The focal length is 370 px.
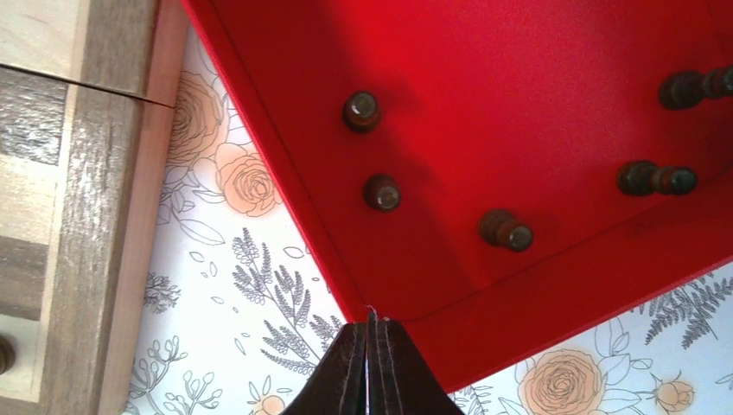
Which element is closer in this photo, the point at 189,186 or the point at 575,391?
the point at 189,186

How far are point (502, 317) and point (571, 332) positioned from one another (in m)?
0.027

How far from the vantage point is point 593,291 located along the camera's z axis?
0.424 feet

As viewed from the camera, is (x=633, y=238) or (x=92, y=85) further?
(x=633, y=238)

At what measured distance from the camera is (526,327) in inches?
5.00

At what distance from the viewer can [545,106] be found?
0.511ft

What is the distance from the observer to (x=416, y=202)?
15.9 cm

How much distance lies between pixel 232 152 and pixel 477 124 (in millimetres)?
104

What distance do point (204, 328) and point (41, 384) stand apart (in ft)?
0.192

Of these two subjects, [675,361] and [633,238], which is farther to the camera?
[675,361]

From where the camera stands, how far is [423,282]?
163 millimetres

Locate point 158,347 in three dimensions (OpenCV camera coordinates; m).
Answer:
(-0.094, 0.062, 0.166)

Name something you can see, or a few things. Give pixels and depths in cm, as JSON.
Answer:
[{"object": "red tray", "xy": [519, 104], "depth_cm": 15.5}]

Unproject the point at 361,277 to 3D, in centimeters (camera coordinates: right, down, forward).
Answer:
(-0.3, 2.9, 16.2)

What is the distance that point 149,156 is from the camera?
0.139m

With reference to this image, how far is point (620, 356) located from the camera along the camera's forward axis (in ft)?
0.577

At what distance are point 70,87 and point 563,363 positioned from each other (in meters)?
0.231

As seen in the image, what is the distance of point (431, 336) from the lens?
0.484 ft
